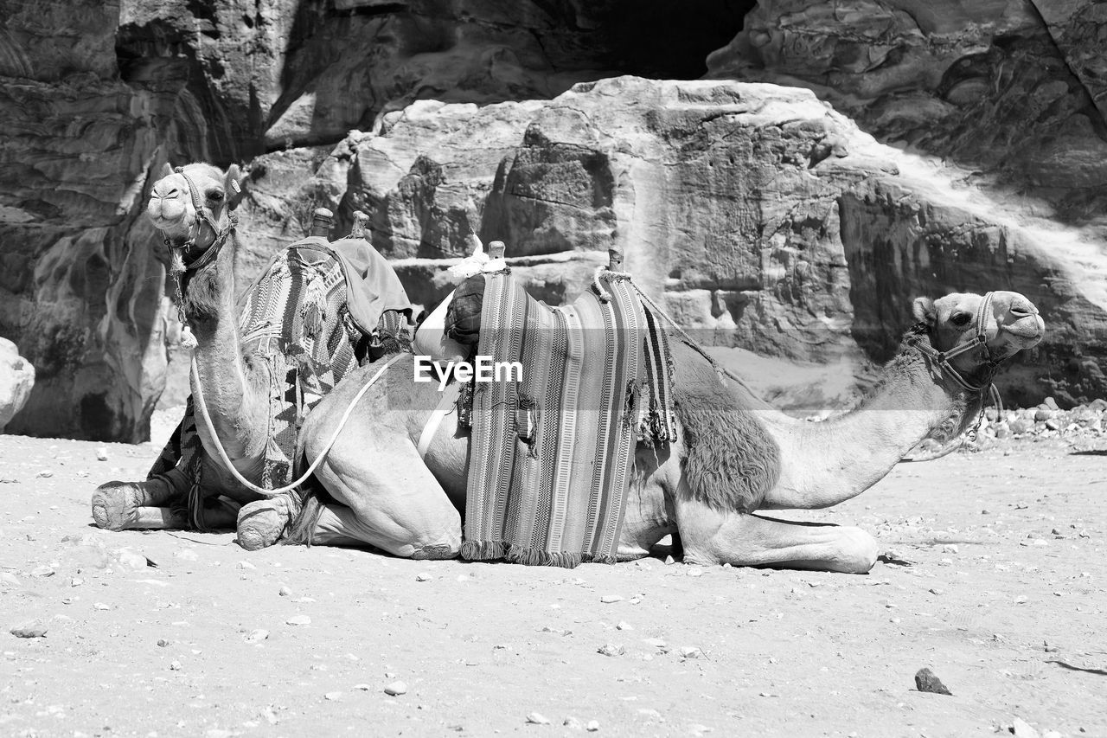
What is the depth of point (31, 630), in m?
3.502
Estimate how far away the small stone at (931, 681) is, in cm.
349.6
